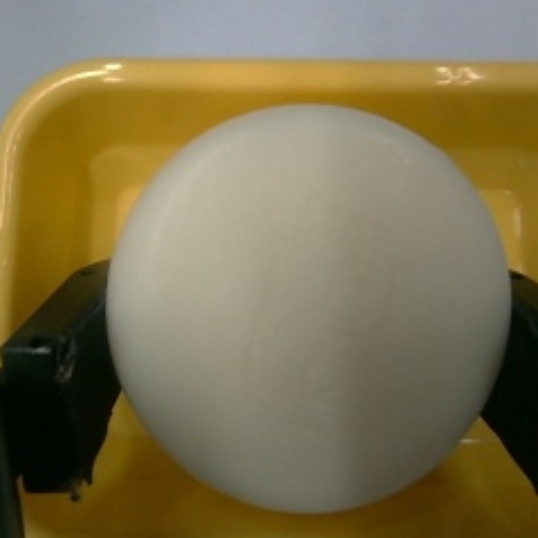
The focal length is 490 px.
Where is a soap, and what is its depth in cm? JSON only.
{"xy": [308, 301], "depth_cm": 6.4}
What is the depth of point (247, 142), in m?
0.07
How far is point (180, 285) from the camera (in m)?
0.07
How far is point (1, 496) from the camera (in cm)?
4.6
